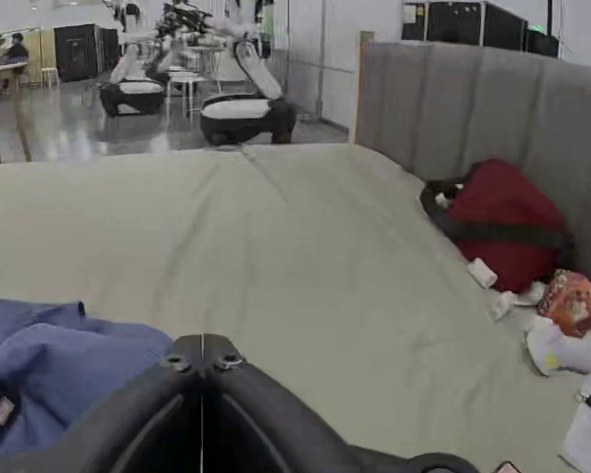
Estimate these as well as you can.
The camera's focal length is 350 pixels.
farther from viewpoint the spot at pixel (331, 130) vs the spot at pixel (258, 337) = spot at pixel (331, 130)
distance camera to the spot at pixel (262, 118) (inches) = 92
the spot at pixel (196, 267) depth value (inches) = 19
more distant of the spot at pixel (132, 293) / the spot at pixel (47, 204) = spot at pixel (47, 204)
